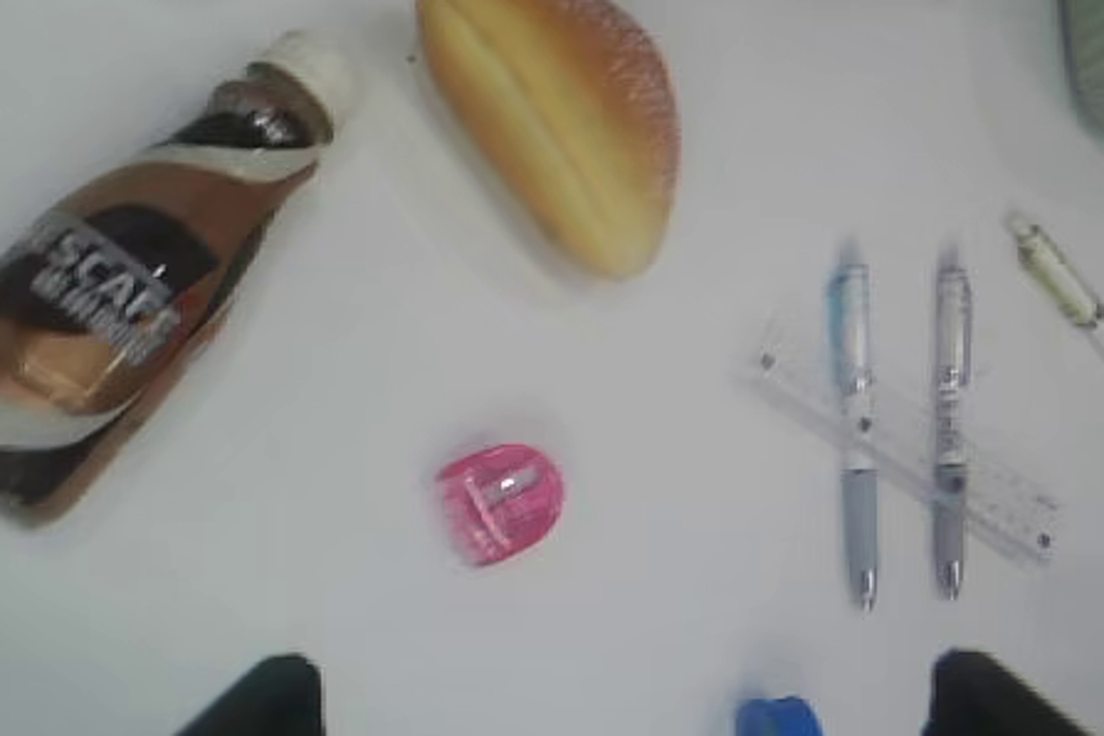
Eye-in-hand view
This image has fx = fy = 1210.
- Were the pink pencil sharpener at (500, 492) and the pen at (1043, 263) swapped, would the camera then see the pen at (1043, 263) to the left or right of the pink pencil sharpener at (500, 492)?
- left
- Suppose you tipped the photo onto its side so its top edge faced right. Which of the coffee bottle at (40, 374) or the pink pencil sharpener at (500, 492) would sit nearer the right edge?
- the coffee bottle
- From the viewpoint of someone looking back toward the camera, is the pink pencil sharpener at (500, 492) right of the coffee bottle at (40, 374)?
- no
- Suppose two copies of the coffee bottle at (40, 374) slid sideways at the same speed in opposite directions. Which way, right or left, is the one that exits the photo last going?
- right
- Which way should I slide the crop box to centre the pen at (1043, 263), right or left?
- right
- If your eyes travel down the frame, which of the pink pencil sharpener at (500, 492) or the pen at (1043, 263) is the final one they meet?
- the pink pencil sharpener
